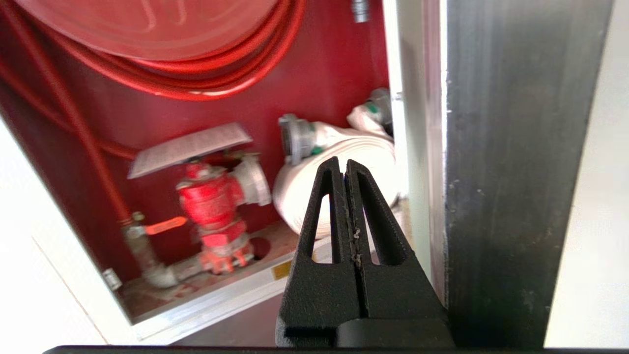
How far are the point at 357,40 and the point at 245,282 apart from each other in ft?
1.884

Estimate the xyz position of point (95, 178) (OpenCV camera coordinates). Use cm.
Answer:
(-39.7, 0.4, 57.6)

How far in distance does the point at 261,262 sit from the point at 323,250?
14.0 cm

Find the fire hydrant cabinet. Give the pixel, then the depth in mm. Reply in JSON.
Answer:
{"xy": [339, 64], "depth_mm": 718}

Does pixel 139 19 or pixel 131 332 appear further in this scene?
pixel 131 332

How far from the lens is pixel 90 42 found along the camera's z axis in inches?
16.73

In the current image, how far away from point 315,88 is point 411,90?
0.228m

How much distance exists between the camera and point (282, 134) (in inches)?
27.99

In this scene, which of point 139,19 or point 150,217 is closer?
point 139,19

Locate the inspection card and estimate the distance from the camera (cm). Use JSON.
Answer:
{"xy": [189, 147], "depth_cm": 56.3}

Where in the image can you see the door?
(510, 162)

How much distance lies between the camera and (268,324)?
69.4 cm

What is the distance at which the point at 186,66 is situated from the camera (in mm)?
500

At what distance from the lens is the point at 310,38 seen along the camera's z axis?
675mm

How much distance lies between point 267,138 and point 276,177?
0.309 feet

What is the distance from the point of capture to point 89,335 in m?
0.772

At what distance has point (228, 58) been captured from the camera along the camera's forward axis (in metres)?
0.518

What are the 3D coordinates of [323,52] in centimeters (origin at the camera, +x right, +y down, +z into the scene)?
(1.9, -27.0, 69.6)

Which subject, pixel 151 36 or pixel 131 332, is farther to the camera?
pixel 131 332

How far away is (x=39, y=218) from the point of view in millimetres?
453

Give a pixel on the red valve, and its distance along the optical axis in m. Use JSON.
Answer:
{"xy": [211, 201], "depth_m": 0.598}
